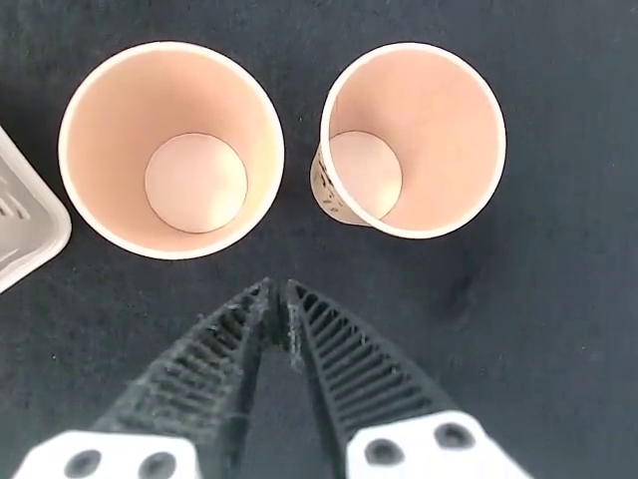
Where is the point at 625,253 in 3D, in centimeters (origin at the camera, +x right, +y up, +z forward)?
(19.4, -1.2, 28.2)

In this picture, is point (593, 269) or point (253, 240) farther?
point (593, 269)

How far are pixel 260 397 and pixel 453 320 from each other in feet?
0.38

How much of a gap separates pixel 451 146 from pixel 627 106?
15.8 centimetres

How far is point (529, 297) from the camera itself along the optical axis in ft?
0.89

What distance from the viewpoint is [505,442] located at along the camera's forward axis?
0.27 meters

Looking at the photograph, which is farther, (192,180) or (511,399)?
(511,399)

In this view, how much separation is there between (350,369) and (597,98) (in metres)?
0.27

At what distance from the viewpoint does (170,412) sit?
87 mm

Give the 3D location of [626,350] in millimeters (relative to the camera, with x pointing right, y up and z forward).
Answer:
(196, -73, 283)

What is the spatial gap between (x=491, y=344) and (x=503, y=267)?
4.6 centimetres

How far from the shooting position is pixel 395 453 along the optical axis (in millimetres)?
78

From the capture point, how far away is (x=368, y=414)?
0.09 m

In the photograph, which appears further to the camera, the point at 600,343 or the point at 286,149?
the point at 600,343

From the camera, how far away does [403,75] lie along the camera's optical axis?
0.616 ft

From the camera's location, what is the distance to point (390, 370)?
9.8 cm

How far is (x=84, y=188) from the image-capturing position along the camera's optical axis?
157mm

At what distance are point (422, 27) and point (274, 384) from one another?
215 mm

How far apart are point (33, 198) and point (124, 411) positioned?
0.17 m

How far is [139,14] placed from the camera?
23.4 centimetres

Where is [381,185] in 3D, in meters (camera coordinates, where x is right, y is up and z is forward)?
(0.038, 0.027, 0.251)
